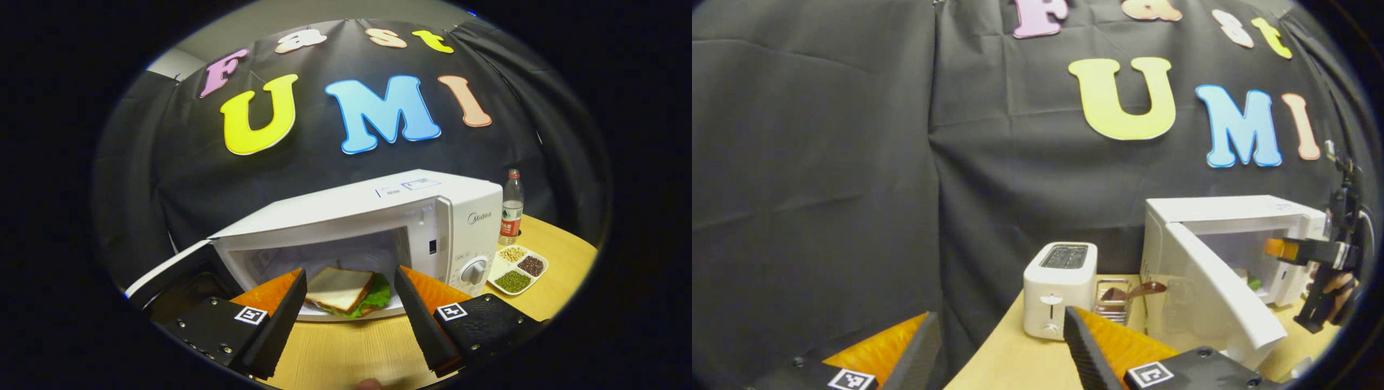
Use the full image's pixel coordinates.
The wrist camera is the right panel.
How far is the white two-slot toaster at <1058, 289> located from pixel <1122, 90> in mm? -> 714 millimetres
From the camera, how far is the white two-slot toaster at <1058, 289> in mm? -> 443 millimetres
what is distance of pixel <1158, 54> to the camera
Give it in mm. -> 733 millimetres
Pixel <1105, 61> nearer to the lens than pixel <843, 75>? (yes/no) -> No
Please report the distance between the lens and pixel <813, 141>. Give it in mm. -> 410 millimetres
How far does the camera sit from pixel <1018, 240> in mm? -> 860 millimetres
